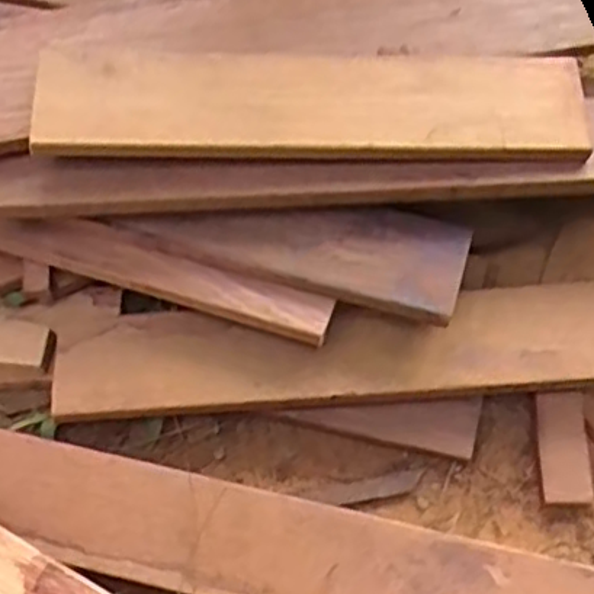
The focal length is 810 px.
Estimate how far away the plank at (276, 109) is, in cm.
45.0
